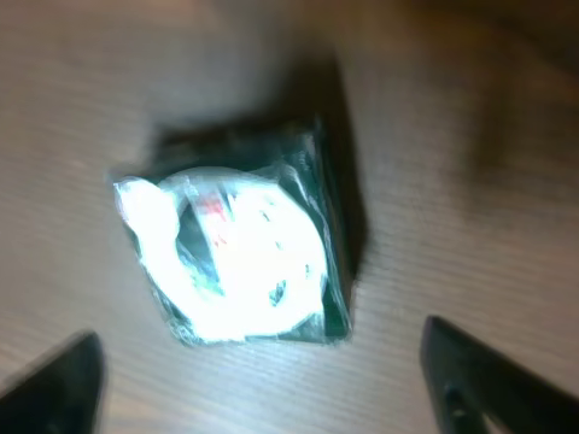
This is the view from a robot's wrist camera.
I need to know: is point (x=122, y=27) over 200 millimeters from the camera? no
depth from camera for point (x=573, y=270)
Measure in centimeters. ~12.4 centimeters
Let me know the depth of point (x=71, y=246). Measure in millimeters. ~150 millimeters
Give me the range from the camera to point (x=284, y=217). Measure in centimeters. ~9.6 centimeters
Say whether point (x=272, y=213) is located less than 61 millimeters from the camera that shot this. no
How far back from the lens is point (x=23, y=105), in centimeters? ~12.6 centimeters
